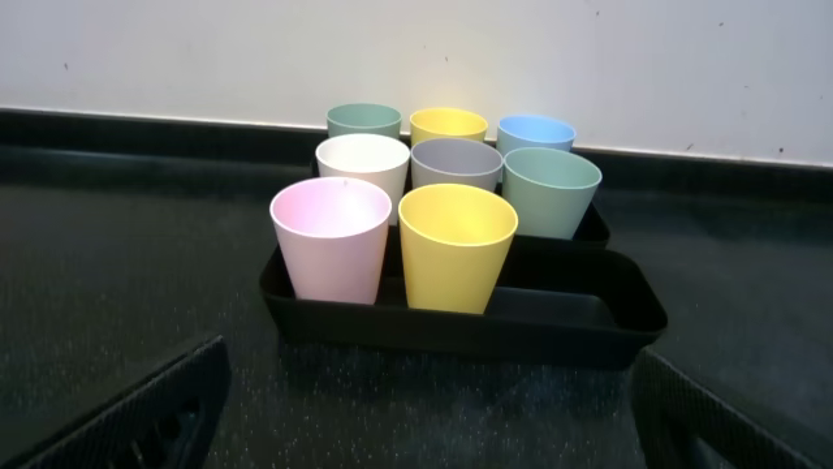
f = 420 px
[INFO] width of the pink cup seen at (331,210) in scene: 7 centimetres
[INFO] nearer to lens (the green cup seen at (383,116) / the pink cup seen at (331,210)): the pink cup
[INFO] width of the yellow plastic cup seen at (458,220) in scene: 6 centimetres
